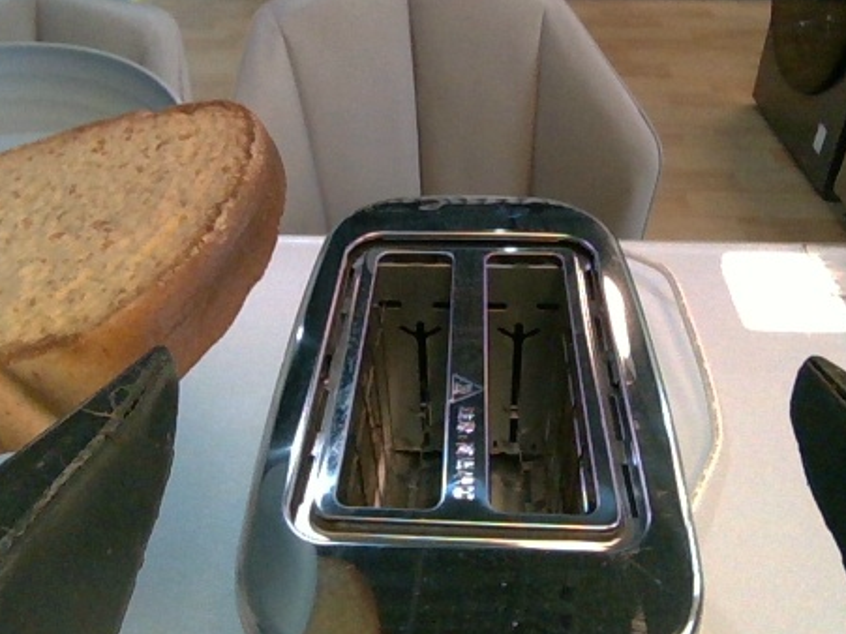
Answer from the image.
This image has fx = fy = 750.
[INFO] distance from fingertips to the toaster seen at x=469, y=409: 19 centimetres
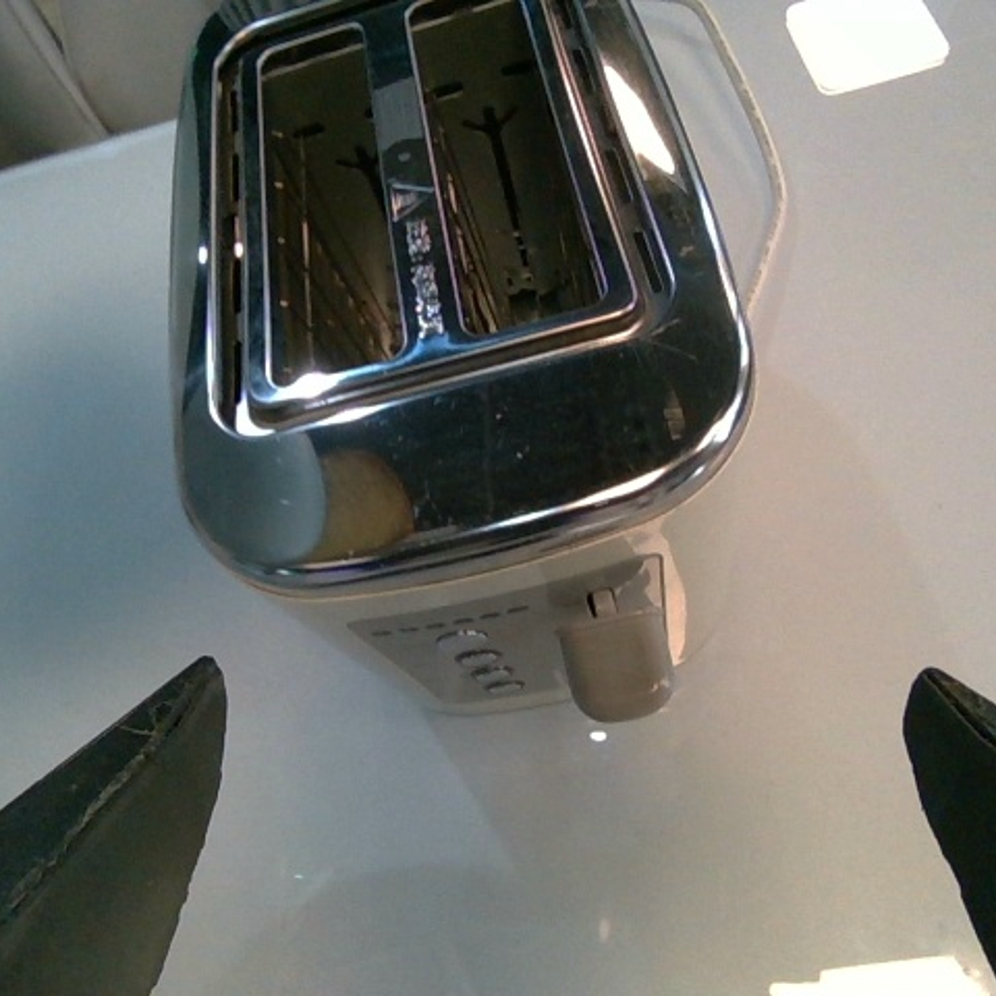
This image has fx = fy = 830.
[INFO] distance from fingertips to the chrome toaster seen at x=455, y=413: 11 centimetres
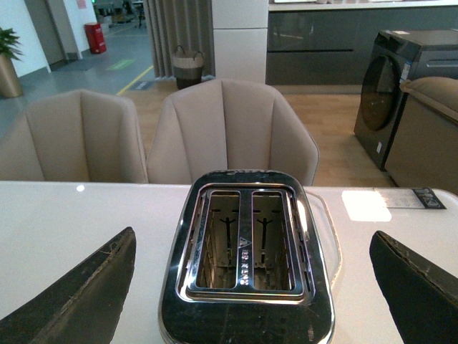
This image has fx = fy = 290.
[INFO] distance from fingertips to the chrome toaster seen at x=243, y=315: 16 centimetres
